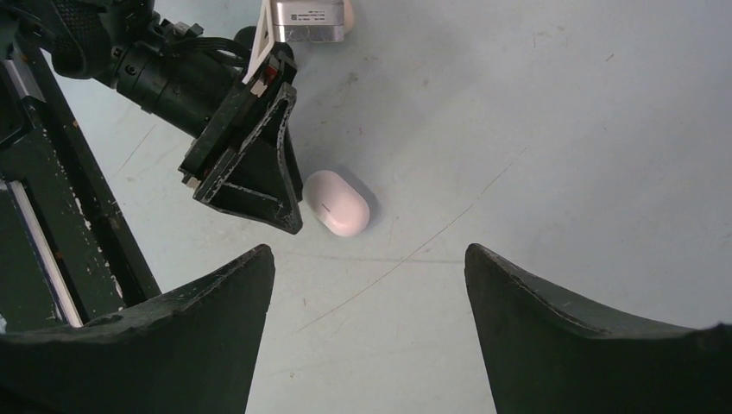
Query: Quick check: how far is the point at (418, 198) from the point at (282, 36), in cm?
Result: 17.6 centimeters or so.
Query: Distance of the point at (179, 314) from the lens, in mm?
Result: I'd estimate 81 millimeters.
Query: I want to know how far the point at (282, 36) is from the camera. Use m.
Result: Close to 0.220 meters.
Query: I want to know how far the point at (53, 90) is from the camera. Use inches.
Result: Somewhere near 16.4 inches.
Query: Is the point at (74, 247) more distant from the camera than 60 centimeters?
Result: No
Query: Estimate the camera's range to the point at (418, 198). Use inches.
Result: Estimated at 13.1 inches.
